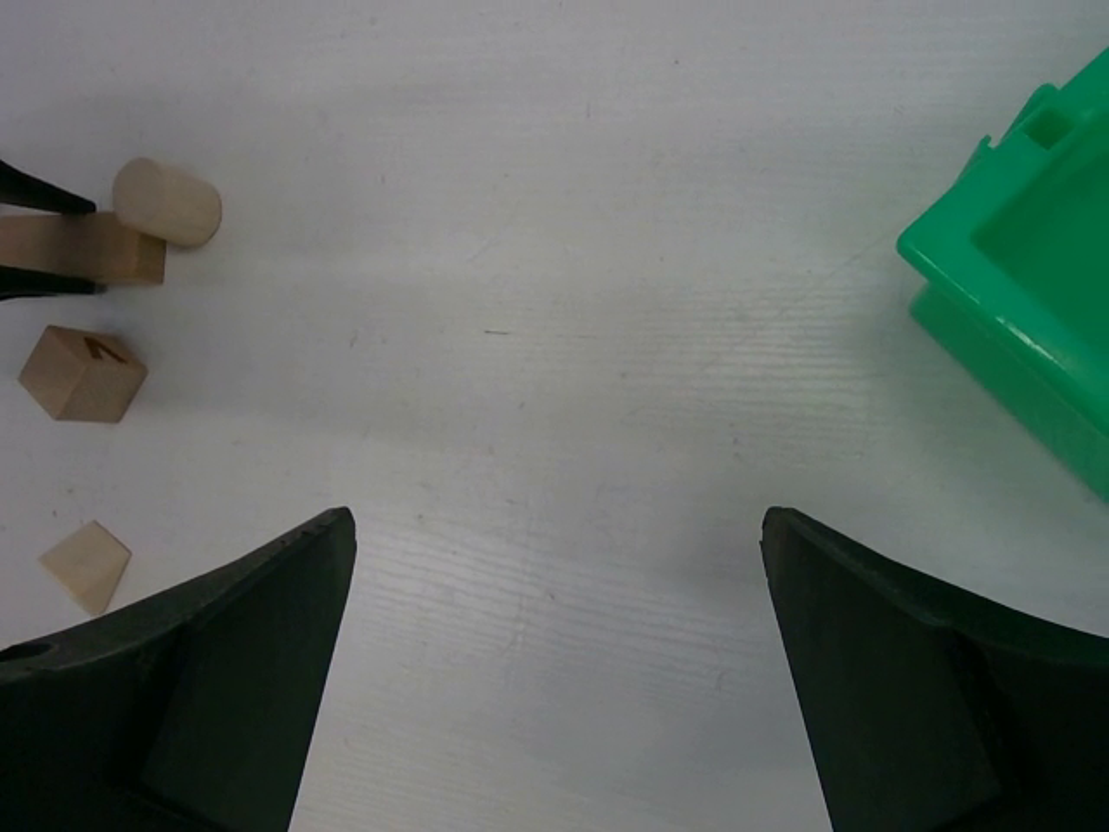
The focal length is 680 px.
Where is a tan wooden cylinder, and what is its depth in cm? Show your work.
Pixel: (160, 200)
Edges: (154, 237), (178, 170)
Apparent size = sqrt((178 - 154)**2 + (237 - 170)**2) = 71 px
Physical size ~ 3.0 cm
Distance from the camera = focal length * physical size / apparent size = 680 * 3.0 / 71 = 28.7 cm
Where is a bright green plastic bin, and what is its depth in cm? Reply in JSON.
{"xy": [1011, 250], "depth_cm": 20.2}
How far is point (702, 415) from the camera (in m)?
0.23
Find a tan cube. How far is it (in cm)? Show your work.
Pixel: (82, 373)
Edges: (57, 418), (106, 334)
Apparent size = sqrt((106 - 57)**2 + (418 - 334)**2) = 97 px
Physical size ~ 4.2 cm
Distance from the camera = focal length * physical size / apparent size = 680 * 4.2 / 97 = 29.4 cm
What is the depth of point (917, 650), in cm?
8.4
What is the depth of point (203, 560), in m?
0.30
